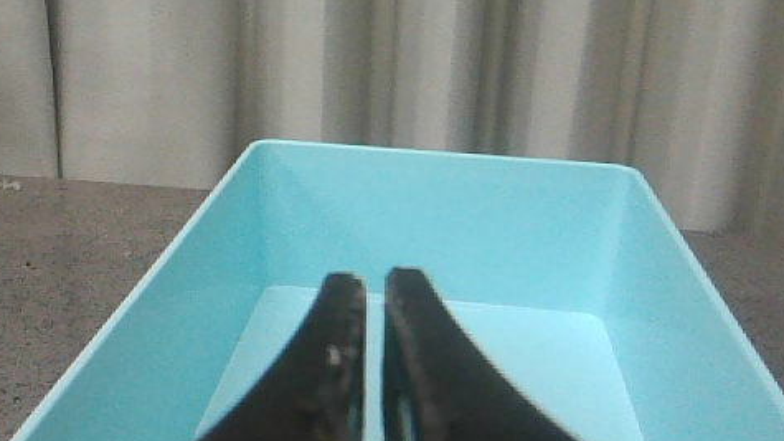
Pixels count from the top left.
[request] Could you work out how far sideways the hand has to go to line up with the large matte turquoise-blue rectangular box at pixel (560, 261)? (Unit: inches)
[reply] right by 4.9
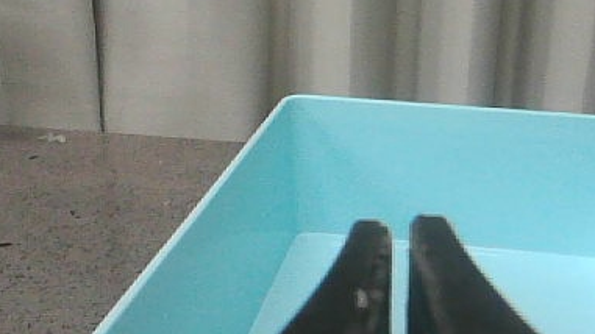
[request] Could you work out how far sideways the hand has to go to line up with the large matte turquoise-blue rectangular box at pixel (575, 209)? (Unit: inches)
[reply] right by 4.9
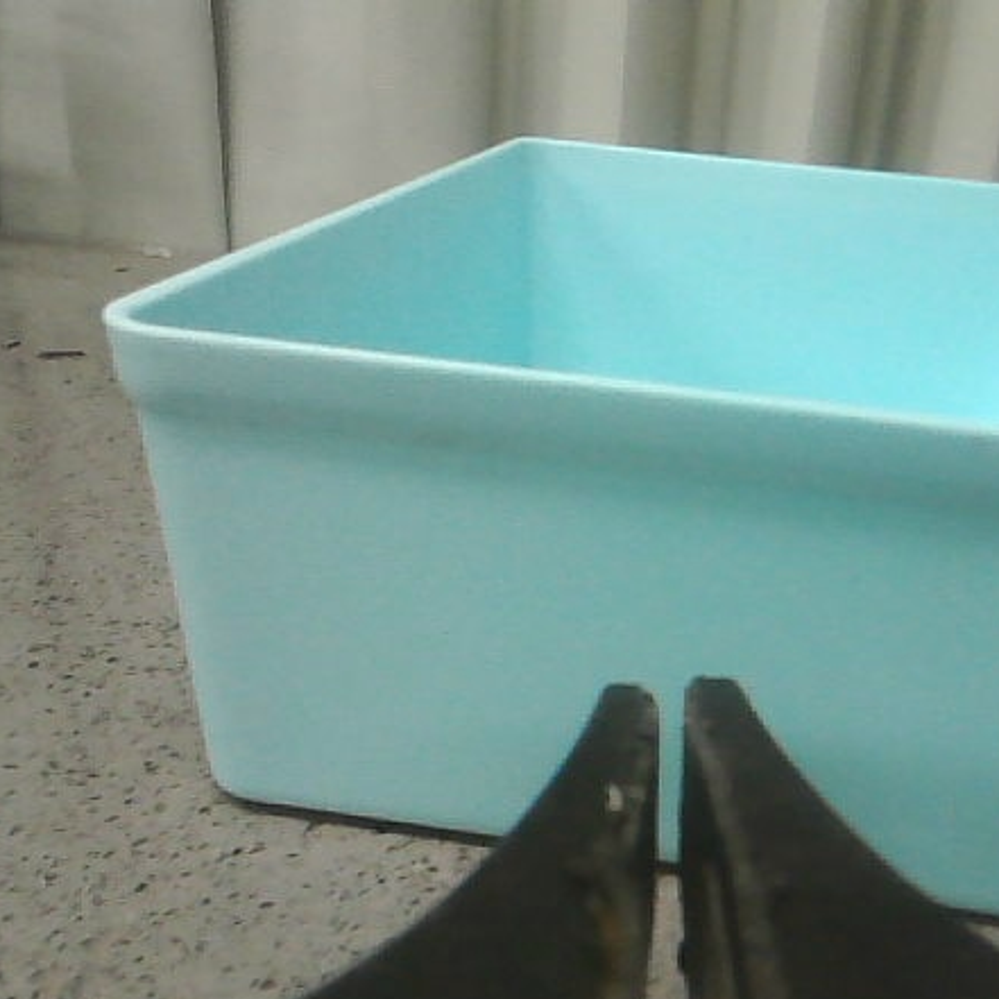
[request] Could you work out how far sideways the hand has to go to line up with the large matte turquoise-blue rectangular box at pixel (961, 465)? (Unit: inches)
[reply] right by 1.9
